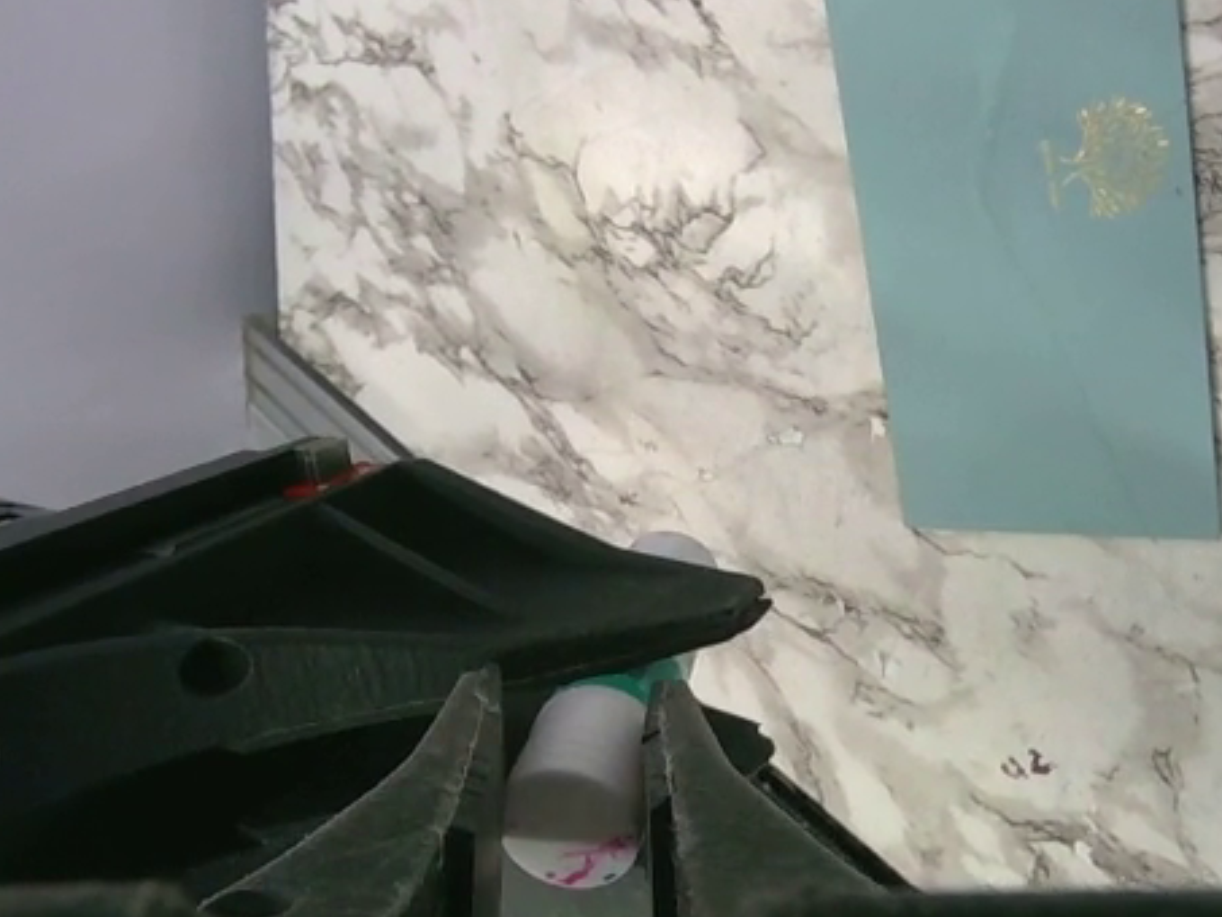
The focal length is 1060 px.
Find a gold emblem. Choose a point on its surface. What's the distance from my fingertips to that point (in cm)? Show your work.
Where the fingertips would meet: pixel (595, 696), depth ≈ 14.9 cm
Gold emblem: pixel (1123, 144), depth ≈ 29.1 cm
Ahead = object depth - fingertip depth = 29.1 - 14.9 = 14.2 cm
Right of the fingertips ≈ 14.1 cm
Down from the fingertips ≈ -13.4 cm
Straight-line distance = √(ahead² + right² + down²) = √(14.2² + 14.1² + (-13.4)²) = 24.1 cm
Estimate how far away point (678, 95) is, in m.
0.408
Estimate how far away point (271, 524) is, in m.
0.177
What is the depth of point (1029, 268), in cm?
32.2
